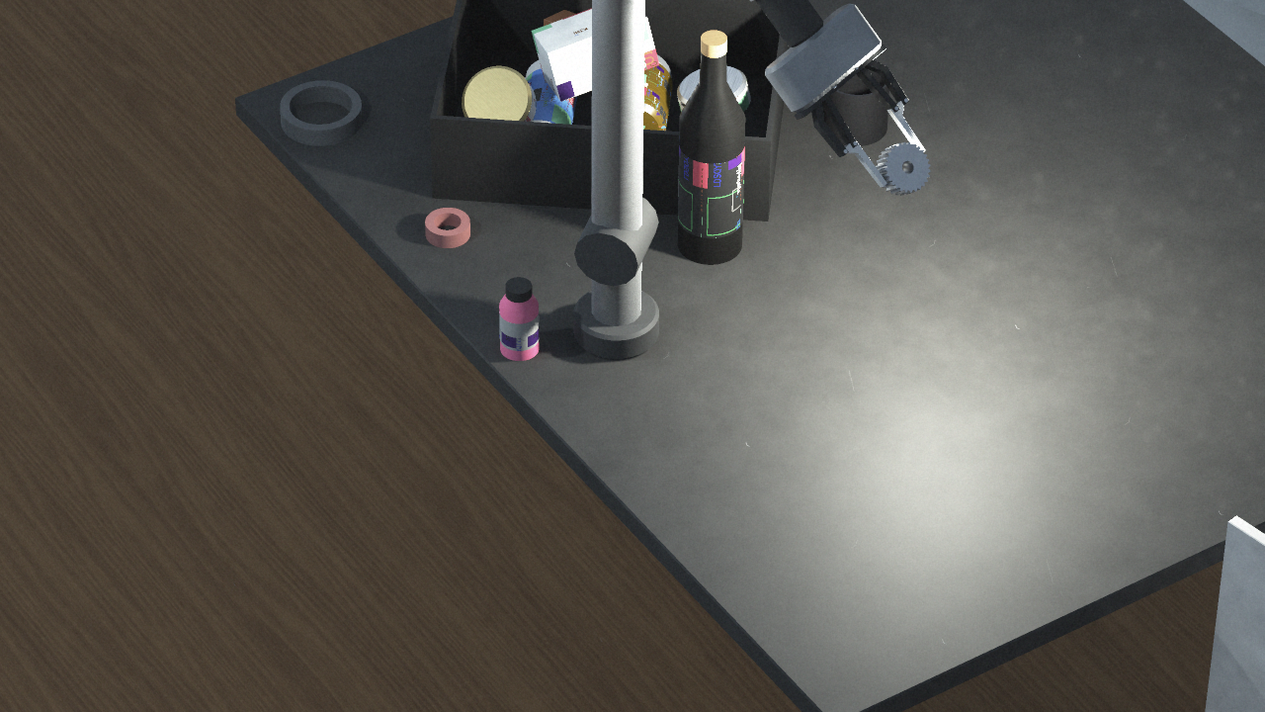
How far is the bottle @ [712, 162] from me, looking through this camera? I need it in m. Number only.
5.27
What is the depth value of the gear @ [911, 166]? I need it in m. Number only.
4.99
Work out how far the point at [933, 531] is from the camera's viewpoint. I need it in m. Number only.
5.02
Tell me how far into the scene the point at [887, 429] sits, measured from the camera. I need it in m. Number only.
5.15
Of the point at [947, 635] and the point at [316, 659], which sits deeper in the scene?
point at [316, 659]
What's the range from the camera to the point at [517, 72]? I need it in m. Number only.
5.44
